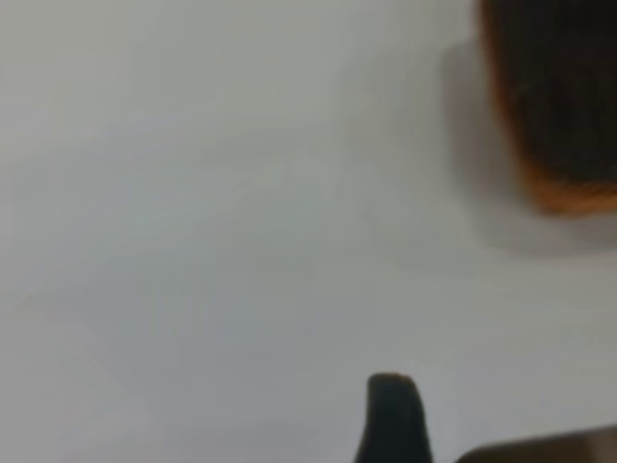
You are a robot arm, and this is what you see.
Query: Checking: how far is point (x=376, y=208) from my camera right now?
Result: The camera is 0.587 meters from point (x=376, y=208).
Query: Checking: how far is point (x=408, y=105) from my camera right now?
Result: The camera is 0.631 meters from point (x=408, y=105).
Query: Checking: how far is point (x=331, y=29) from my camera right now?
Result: The camera is 0.667 meters from point (x=331, y=29).
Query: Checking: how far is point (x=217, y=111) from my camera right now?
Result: The camera is 0.629 meters from point (x=217, y=111).
